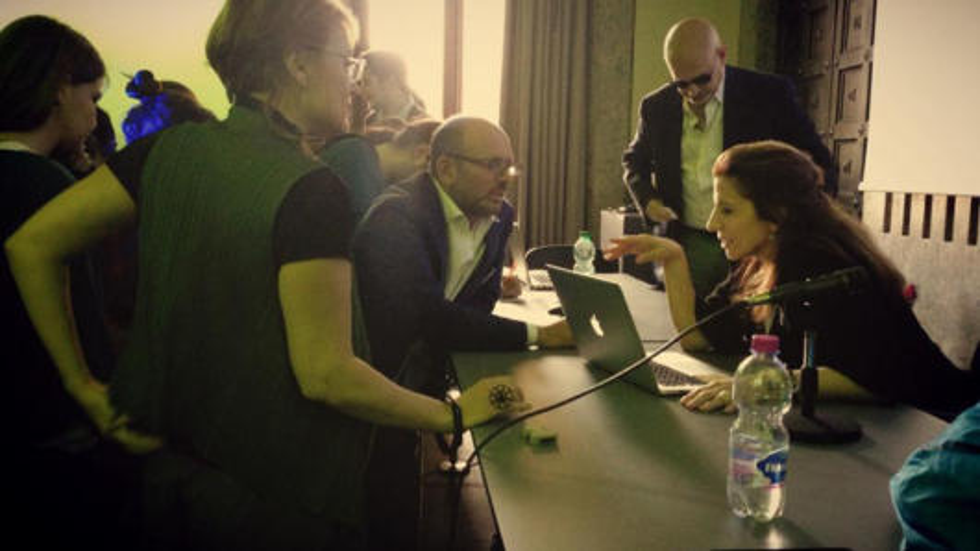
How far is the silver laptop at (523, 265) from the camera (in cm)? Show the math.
Edge pixels: (514, 224), (552, 289)
Actual size parallel to the image plane ≈ 31.4 cm
Size in the image = √((552 − 514)² + (289 − 224)²) = 75 px
Focal length ≈ 780 px
Depth = focal length × actual size / size in the image = 780 × 31.4 / 75 = 326.6 cm
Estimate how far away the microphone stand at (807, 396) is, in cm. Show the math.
Edge pixels: (805, 331), (859, 440)
Actual size parallel to the image plane ≈ 19.2 cm
Size in the image = √((859 − 805)² + (440 − 331)²) = 122 px
Depth = focal length × actual size / size in the image = 780 × 19.2 / 122 = 122.8 cm
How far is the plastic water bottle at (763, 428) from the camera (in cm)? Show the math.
Edge pixels: (766, 334), (754, 521)
Actual size parallel to the image plane ≈ 24.9 cm
Size in the image = √((766 − 754)² + (521 − 334)²) = 187 px
Depth = focal length × actual size / size in the image = 780 × 24.9 / 187 = 103.9 cm
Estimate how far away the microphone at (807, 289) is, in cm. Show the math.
Edge pixels: (738, 303), (863, 271)
Actual size parallel to the image plane ≈ 18.6 cm
Size in the image = √((863 − 738)² + (303 − 271)²) = 129 px
Depth = focal length × actual size / size in the image = 780 × 18.6 / 129 = 112.5 cm
